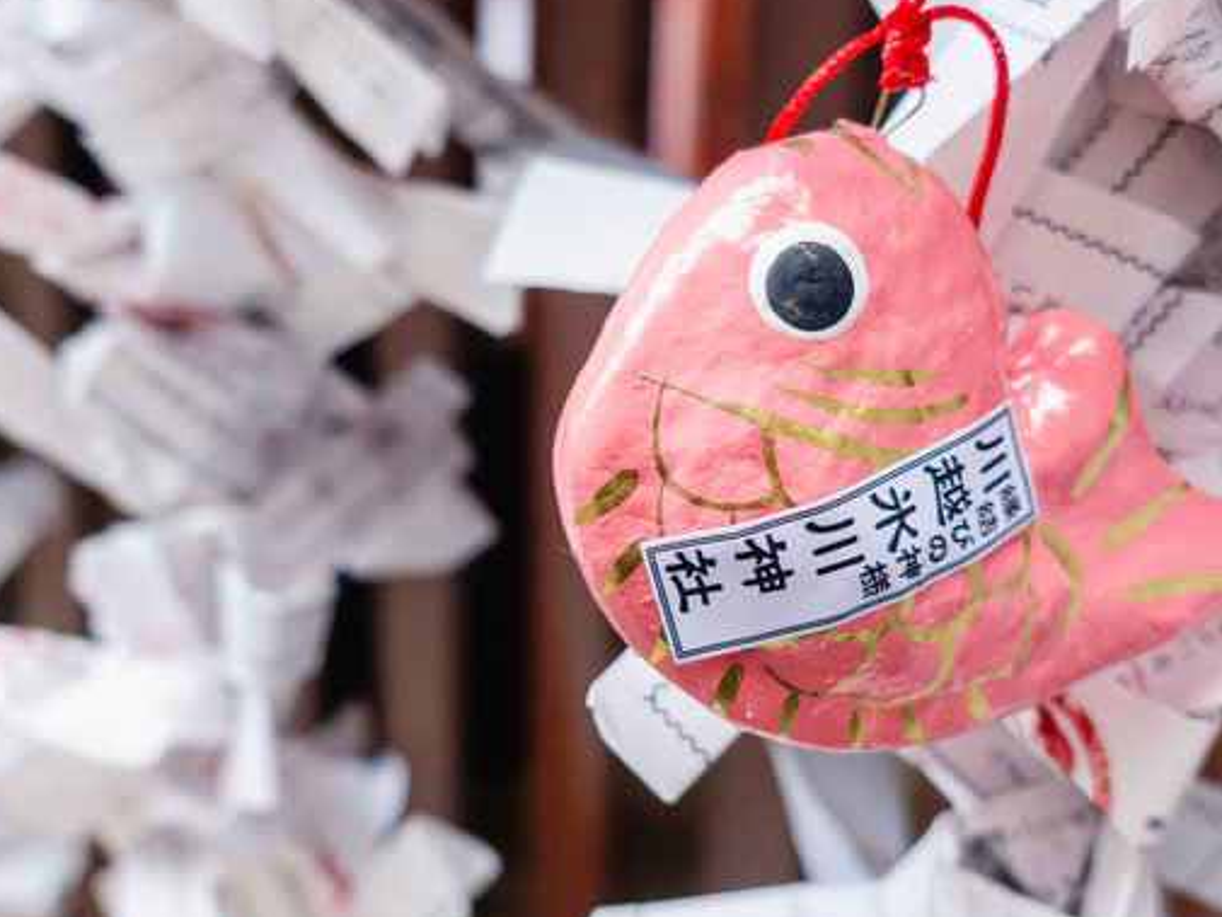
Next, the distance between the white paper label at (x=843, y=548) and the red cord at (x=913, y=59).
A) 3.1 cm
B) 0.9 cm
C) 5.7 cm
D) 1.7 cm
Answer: C)
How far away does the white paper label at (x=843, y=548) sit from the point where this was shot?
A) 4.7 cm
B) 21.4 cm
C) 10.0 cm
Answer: B)
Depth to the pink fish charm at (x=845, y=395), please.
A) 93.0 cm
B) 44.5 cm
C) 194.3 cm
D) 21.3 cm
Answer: D)
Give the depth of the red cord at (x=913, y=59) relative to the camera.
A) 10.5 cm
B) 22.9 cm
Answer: B)
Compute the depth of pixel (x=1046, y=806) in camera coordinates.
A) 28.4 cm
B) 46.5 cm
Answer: A)
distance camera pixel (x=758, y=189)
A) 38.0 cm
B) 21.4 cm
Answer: B)
